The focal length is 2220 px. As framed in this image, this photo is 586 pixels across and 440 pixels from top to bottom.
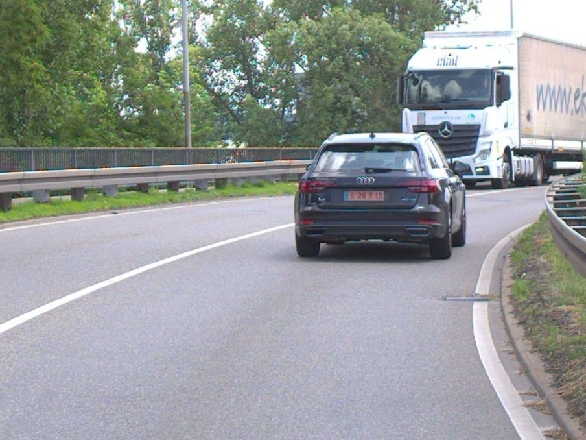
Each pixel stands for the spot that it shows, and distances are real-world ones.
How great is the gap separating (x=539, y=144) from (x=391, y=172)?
115 ft

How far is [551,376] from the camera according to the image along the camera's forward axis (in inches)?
540

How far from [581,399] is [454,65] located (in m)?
45.0

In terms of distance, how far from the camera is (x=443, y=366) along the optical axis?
14.6 meters

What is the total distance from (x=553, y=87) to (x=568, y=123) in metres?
1.55

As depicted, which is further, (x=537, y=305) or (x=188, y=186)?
(x=188, y=186)

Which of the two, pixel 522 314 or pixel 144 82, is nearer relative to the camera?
pixel 522 314

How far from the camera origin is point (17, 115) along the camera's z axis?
1824 inches

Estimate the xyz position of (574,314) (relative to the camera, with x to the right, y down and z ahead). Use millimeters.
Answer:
(2117, 707, 16848)

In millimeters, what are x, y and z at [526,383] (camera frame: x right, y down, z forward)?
(1432, 993, 13732)

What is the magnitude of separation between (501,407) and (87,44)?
34607 millimetres

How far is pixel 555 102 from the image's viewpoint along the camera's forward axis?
5997 cm

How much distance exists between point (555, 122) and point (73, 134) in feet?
43.3

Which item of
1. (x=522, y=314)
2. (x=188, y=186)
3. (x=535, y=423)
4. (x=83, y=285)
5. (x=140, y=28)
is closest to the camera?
(x=535, y=423)

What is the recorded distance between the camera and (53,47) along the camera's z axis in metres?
45.7

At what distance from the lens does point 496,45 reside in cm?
5735

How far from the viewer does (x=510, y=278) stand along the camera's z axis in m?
23.0

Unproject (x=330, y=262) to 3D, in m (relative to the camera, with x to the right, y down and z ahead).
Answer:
(0.43, 0.47, 24.84)

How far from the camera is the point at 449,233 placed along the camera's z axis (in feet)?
79.5

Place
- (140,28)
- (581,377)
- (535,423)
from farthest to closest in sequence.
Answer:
(140,28)
(581,377)
(535,423)

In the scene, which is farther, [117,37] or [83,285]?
[117,37]

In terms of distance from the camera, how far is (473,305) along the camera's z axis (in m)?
19.4

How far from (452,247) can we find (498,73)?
3425 cm
